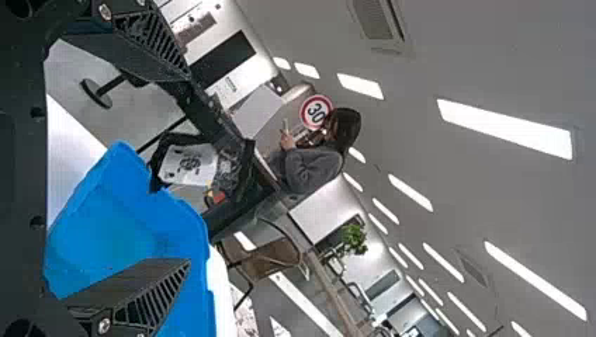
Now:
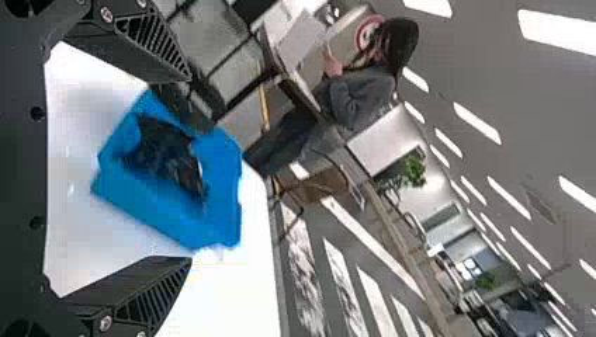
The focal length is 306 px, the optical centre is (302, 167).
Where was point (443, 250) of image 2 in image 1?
[386, 319]
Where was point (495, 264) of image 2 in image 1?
[435, 330]
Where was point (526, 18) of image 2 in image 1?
[444, 106]
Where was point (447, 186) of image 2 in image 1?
[386, 252]
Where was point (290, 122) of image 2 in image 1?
[244, 191]
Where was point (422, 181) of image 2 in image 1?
[363, 249]
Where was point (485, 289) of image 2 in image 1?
out of view
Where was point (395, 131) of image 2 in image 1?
[335, 200]
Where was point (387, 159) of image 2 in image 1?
[328, 227]
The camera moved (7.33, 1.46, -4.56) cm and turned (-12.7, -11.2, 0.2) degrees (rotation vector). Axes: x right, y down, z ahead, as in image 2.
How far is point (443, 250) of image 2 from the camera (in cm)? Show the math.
Match in image 1: (386, 319)
Lens distortion: small
Without the rotation = (386, 319) rotated by (12.7, 11.2, -0.2) degrees = (445, 249)
Disparity in x = 445 - 443 = 2 px, too small to triangulate
Depth by eye ≈ 676.7 cm
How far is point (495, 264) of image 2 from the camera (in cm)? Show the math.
Match in image 1: (435, 330)
Lens distortion: small
Without the rotation = (435, 330) rotated by (12.7, 11.2, -0.2) degrees = (498, 263)
Disparity in x = 498 - 495 = 3 px, too small to triangulate
Depth by eye ≈ 637.1 cm
